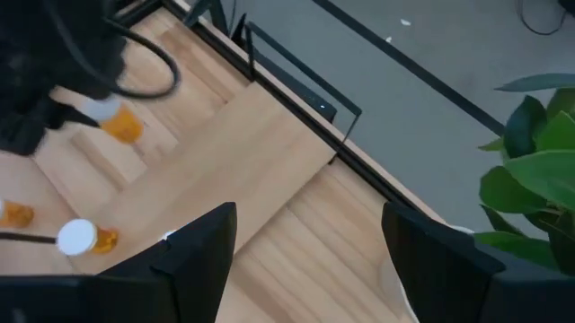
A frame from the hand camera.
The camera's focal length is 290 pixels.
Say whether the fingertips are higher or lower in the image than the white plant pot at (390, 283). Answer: higher
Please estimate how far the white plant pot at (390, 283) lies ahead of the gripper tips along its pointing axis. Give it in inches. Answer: 9.2 in
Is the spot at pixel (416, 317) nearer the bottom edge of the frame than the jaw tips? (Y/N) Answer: Y
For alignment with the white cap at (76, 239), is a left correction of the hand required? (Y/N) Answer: Y
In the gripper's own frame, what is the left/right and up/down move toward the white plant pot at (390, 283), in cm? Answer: 13.9 cm right / 25.2 cm down
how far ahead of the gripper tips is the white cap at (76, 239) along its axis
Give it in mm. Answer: 214 mm
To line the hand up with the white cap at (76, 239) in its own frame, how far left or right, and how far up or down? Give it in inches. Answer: 10.9 in left / 6.5 in down
